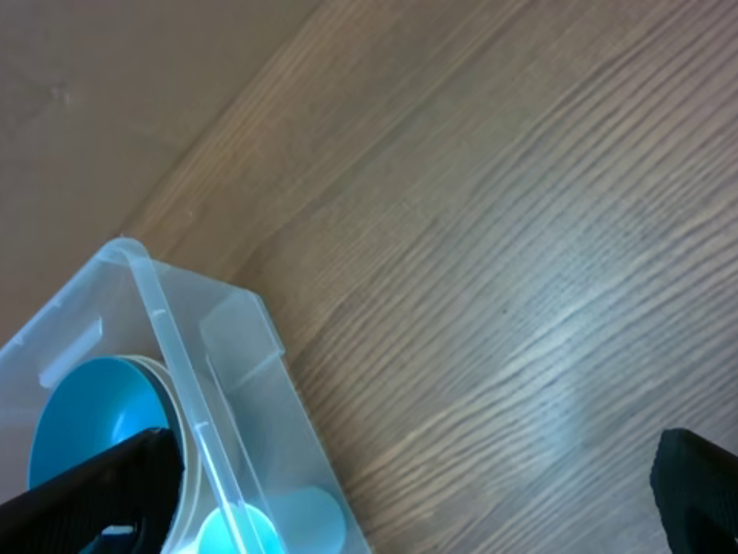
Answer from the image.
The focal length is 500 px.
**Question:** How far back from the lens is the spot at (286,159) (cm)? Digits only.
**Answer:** 47.4

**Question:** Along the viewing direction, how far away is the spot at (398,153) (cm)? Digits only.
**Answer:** 41.5

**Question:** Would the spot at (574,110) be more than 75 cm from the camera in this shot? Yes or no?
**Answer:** no

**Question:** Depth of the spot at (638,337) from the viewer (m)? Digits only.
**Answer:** 0.308

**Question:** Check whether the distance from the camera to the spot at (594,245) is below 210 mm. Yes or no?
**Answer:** no

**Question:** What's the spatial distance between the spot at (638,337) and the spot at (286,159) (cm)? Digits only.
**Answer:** 33.5

